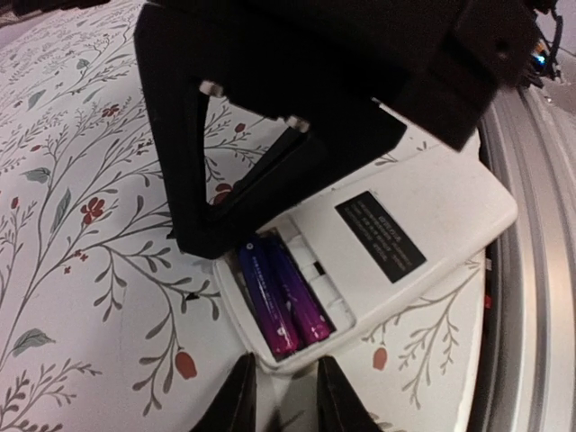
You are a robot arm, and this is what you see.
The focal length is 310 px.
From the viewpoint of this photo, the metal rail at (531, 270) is 118 mm away.
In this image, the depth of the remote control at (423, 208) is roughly 115 mm.
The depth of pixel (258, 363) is 97 mm.
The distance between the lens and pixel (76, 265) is 117 mm.
